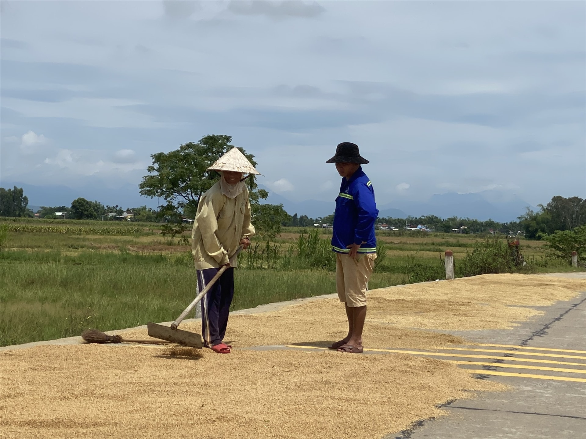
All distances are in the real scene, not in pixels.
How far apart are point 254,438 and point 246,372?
1.84 m

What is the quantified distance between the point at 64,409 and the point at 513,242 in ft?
78.3

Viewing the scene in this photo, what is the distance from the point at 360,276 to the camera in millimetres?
7195

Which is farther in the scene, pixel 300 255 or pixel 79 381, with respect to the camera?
pixel 300 255

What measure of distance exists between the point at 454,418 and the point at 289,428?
3.91 feet

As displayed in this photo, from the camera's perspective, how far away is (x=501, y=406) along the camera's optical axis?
197 inches

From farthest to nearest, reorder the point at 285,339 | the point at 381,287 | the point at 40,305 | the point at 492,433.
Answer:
1. the point at 381,287
2. the point at 40,305
3. the point at 285,339
4. the point at 492,433

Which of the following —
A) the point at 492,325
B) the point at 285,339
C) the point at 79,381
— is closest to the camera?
the point at 79,381

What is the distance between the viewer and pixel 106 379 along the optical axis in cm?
544

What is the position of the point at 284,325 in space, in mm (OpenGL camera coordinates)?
(-109, -1427, -9203)

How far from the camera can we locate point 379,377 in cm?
569

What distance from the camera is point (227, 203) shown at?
7.24m

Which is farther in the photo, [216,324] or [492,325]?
[492,325]

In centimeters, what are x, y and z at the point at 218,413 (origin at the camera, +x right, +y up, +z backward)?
(-49, -126, -446)

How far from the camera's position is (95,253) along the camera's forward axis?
30.9 meters

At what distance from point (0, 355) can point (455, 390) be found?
13.7 ft

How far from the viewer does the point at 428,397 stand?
514 centimetres

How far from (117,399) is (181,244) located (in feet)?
157

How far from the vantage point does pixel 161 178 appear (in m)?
26.3

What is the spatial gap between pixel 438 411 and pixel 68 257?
25.9 metres

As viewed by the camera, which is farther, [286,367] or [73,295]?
[73,295]

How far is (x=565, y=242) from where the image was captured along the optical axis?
3500 cm

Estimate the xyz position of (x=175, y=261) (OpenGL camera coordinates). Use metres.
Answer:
(-4.55, -1.61, -26.52)
